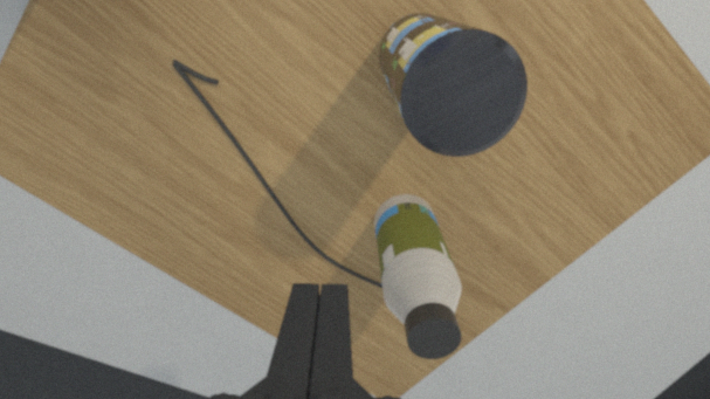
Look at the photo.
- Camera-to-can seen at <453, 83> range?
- It's 17.4 cm away.
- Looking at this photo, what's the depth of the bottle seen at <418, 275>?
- 25.4 cm or so.
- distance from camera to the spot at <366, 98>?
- 31.0 cm or so.
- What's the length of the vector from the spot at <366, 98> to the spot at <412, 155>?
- ~5.6 cm
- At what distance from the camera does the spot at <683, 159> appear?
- Looks like 33.6 cm.
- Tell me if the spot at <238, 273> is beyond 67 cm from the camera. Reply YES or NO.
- NO
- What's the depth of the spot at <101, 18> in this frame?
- 28.2 cm, roughly.
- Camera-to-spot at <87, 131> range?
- It's roughly 31.6 cm from the lens.
